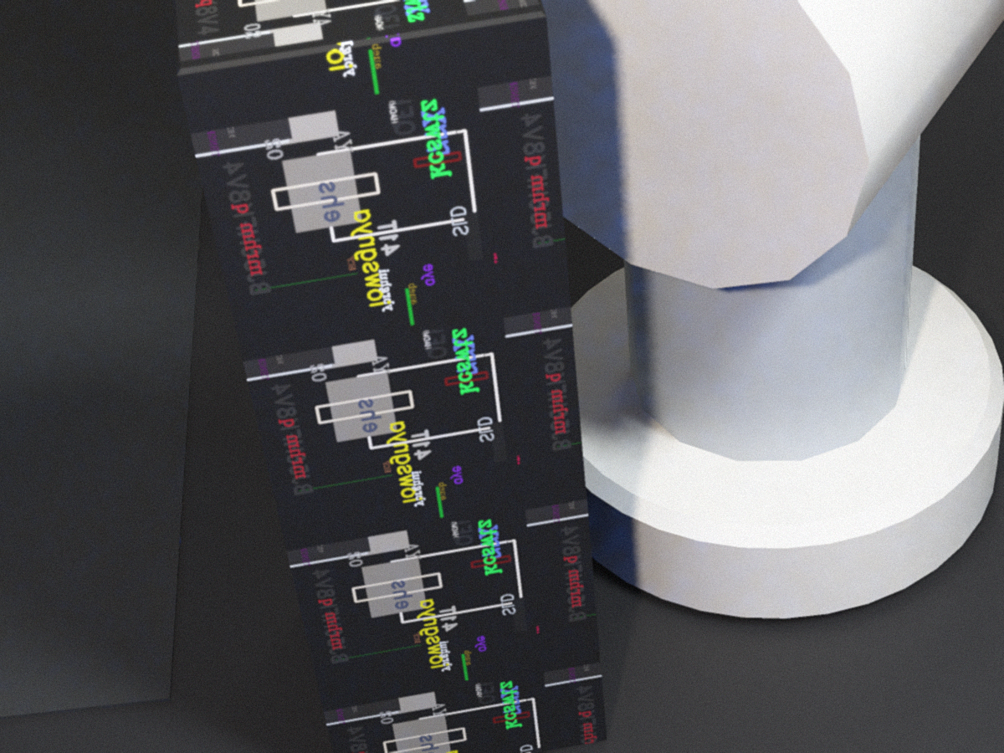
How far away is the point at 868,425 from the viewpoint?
0.542 metres

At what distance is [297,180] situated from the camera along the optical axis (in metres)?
0.391

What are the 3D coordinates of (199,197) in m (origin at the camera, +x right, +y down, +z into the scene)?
(-0.103, -0.061, 0.702)

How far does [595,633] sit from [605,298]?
132mm

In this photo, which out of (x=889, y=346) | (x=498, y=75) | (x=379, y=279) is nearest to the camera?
(x=498, y=75)

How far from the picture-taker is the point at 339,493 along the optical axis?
1.469 feet

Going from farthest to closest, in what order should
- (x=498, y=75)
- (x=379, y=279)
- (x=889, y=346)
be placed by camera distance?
(x=889, y=346) > (x=379, y=279) > (x=498, y=75)

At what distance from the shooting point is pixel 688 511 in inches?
20.80

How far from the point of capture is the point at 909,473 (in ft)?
1.744

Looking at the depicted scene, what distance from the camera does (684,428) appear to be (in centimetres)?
54.3

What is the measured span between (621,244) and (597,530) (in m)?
0.096

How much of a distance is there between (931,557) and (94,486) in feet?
0.788

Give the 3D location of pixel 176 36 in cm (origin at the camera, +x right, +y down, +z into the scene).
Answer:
(-6.0, -6.3, 38.1)

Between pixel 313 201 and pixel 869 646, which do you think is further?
pixel 869 646

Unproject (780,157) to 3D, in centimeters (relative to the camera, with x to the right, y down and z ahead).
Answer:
(6.0, -4.7, 44.4)

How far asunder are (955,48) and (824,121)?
4.9 centimetres

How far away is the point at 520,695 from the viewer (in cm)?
50.3

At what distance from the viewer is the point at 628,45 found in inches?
17.61

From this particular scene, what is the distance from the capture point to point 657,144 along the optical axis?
1.513 ft

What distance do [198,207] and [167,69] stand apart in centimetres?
8.8

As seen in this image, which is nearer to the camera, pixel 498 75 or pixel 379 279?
pixel 498 75

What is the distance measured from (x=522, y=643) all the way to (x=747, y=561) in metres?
0.070

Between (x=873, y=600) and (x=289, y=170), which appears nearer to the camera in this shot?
(x=289, y=170)
